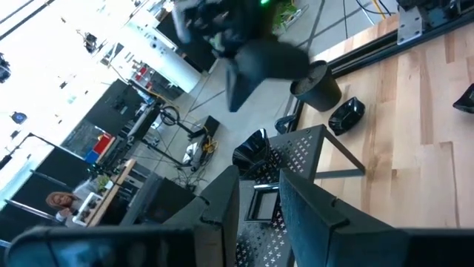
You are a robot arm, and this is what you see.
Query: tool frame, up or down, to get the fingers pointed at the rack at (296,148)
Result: down
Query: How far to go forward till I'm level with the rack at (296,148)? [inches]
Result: approx. 11.3 in
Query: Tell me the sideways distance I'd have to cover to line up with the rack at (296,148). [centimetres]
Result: 8.8 cm to the right
